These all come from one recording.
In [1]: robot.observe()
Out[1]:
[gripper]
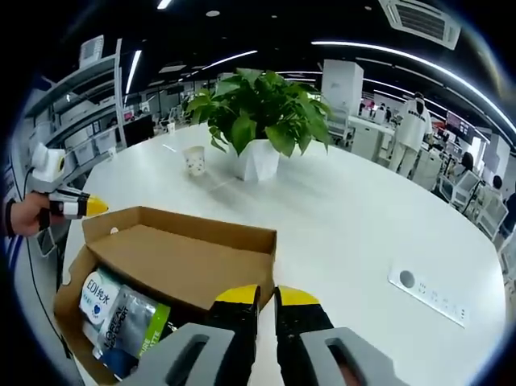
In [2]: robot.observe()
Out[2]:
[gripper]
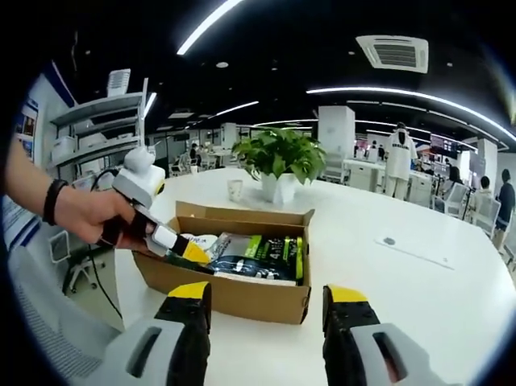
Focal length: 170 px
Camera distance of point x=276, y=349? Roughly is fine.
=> 7 inches
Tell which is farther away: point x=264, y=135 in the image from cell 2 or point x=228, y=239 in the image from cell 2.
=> point x=264, y=135 in the image from cell 2
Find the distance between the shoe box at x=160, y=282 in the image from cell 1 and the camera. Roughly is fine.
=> 6 inches
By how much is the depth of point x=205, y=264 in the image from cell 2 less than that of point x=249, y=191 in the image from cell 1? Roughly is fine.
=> 8 inches
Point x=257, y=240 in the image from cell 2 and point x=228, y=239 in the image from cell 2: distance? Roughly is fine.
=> 2 inches
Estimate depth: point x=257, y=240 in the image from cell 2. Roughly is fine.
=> 12 inches
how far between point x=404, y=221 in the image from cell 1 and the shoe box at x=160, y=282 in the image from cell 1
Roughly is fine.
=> 21 inches
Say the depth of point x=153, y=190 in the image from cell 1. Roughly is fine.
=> 17 inches
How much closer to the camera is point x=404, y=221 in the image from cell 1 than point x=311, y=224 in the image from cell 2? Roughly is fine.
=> 6 inches
